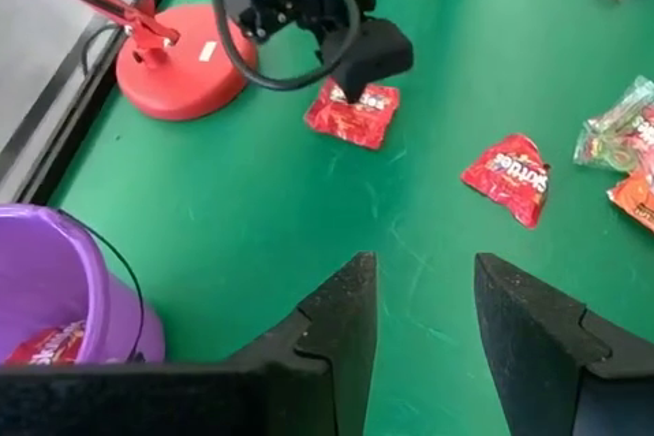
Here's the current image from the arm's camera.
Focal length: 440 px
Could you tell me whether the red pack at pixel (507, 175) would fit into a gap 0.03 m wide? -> nope
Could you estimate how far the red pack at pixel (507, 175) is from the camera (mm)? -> approx. 397 mm
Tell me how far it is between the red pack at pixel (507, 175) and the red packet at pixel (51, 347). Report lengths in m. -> approx. 0.379 m
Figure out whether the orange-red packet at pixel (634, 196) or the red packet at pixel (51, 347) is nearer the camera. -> the red packet
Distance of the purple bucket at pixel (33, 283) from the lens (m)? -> approx. 0.325 m
